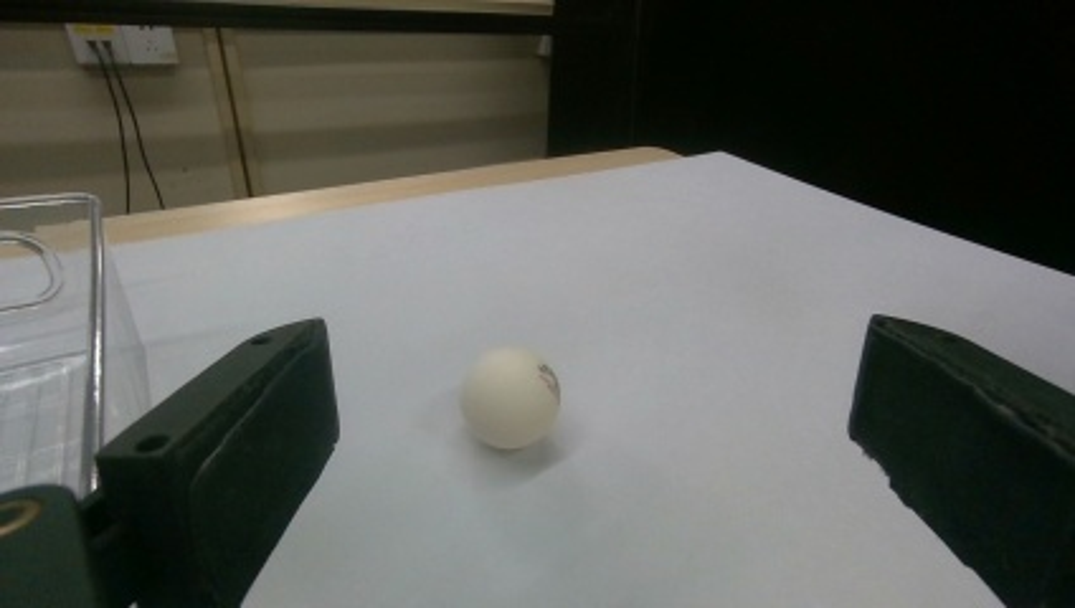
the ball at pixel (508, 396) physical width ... 3.8 centimeters.
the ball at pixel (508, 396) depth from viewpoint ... 20.4 centimeters.
